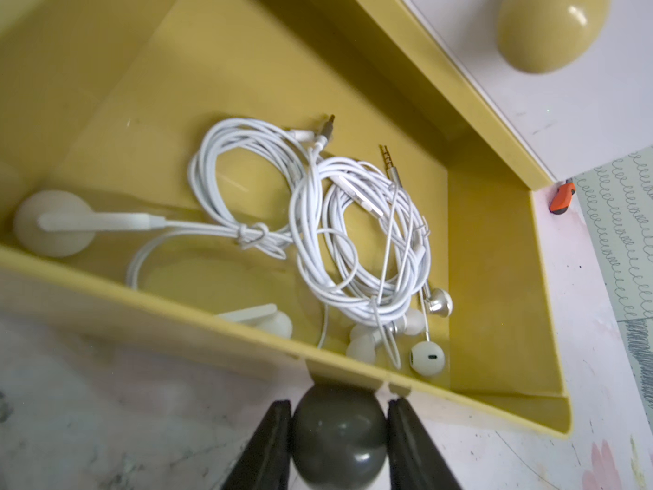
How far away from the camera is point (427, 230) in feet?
0.64

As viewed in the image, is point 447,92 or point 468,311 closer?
point 447,92

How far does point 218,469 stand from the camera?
10.2cm

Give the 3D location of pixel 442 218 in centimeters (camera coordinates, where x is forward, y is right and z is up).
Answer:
(21.5, 8.2, 1.8)

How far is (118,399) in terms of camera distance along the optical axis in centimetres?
9.2

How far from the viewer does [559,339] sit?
31.0cm

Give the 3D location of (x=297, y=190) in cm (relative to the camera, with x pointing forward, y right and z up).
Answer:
(13.5, -1.2, 2.2)

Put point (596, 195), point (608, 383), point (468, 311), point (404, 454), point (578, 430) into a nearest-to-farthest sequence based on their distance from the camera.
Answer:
point (404, 454) → point (468, 311) → point (578, 430) → point (608, 383) → point (596, 195)

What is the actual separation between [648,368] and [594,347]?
9.49 inches

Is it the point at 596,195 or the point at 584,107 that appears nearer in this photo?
the point at 584,107

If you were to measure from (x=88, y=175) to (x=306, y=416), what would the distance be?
3.52 inches

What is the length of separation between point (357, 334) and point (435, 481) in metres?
0.08

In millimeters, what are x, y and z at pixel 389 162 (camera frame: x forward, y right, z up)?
(189, 39, 47)

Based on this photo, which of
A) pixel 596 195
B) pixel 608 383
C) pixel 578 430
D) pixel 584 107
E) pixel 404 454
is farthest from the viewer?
pixel 596 195

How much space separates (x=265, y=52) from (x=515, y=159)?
0.13 metres

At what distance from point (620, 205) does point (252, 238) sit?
2.403ft

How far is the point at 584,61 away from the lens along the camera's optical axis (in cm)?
10.8

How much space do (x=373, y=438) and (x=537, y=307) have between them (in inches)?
4.87

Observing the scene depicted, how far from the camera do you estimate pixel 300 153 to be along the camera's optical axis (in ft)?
0.49

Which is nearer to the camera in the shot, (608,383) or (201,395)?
(201,395)

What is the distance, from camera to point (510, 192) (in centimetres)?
18.6

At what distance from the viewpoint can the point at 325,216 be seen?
15.0cm

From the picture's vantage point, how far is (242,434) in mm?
109
